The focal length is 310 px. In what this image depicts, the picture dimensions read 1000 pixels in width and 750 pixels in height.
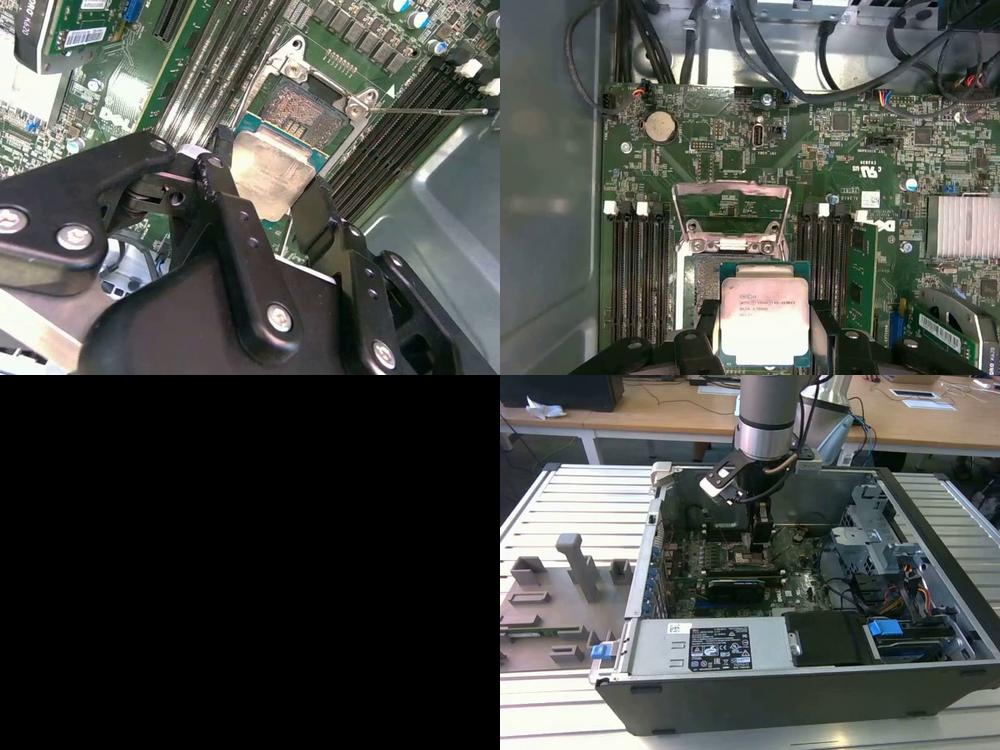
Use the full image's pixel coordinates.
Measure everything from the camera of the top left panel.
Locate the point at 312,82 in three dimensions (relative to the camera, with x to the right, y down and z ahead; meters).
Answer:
(0.039, -0.062, 0.186)

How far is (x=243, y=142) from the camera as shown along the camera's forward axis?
0.136 meters

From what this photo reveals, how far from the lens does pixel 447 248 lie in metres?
0.170

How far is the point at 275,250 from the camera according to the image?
254 mm

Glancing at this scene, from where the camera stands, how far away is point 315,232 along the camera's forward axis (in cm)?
12.8

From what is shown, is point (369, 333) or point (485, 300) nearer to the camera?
point (369, 333)

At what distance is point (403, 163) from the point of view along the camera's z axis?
0.211 m

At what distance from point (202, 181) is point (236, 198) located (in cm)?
1.5

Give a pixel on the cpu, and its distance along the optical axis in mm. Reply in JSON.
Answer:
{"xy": [270, 176], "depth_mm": 146}

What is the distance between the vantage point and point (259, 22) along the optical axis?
0.561 feet

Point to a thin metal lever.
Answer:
(430, 110)

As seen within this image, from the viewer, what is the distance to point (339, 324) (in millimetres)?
77

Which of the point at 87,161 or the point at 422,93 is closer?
the point at 87,161

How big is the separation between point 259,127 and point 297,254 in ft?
0.496

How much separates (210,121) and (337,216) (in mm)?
108

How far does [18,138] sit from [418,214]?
10.64 inches

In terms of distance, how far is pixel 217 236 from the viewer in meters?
0.081

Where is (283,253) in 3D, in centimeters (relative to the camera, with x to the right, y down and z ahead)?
(2.9, 5.6, 25.5)

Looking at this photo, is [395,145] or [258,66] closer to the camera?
[258,66]
